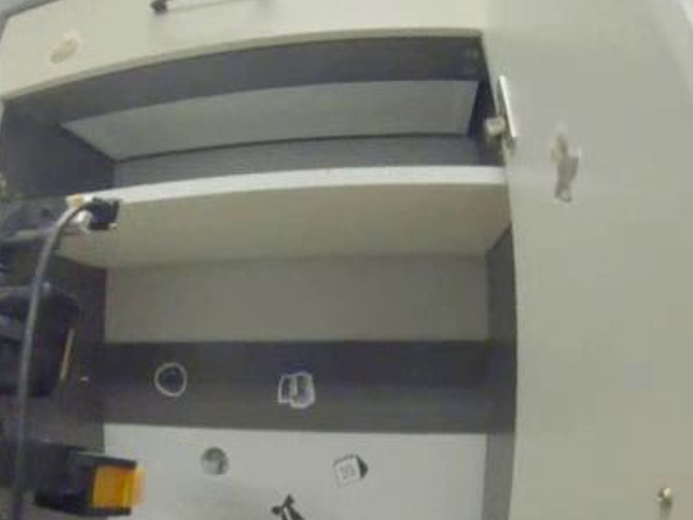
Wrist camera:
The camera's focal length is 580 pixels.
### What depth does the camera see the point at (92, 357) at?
Approx. 26.2in

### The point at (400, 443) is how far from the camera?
Approx. 24.7in

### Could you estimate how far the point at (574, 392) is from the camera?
Approx. 10.4in

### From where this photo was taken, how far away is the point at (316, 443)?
Approx. 25.1in

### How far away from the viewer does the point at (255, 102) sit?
Approx. 24.1in

